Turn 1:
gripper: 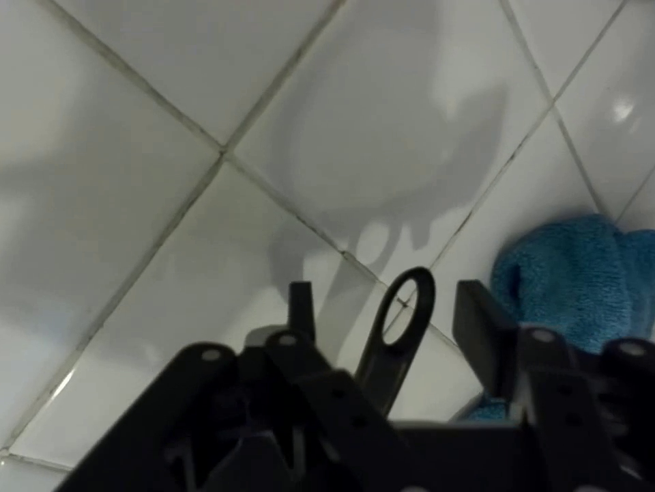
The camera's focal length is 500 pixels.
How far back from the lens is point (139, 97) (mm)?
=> 135 millimeters from the camera.
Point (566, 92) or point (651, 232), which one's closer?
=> It's point (566, 92).
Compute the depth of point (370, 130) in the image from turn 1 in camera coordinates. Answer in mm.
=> Estimated at 181 millimeters.
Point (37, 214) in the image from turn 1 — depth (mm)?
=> It's roughly 131 millimeters from the lens.
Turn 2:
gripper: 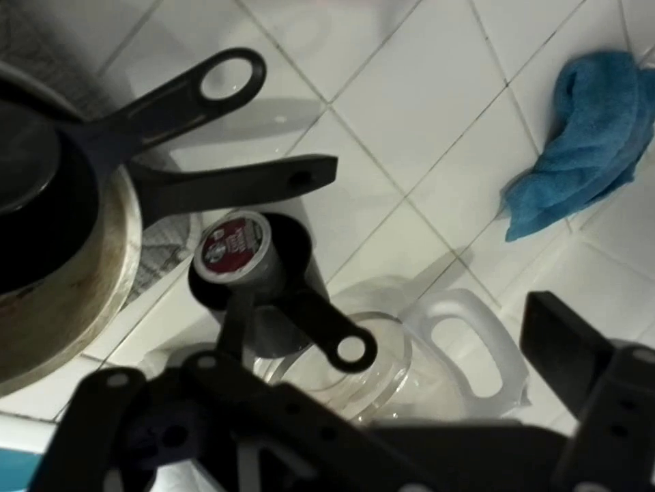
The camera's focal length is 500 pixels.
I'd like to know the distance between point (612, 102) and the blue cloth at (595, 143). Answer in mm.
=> 32 millimeters
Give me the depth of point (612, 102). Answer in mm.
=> 400 millimeters, roughly.
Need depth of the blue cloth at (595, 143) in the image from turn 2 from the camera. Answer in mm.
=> Close to 409 millimeters.
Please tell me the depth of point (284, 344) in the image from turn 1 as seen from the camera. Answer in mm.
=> Looks like 123 millimeters.
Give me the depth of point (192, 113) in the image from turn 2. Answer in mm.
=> Roughly 200 millimeters.
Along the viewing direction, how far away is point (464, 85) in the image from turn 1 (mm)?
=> I'd say 198 millimeters.
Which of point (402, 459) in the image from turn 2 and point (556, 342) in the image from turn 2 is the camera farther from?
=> That would be point (556, 342) in the image from turn 2.
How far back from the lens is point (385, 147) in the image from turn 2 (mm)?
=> Around 357 millimeters.
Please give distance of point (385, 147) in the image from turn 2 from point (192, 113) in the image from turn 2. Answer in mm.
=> Estimated: 184 millimeters.
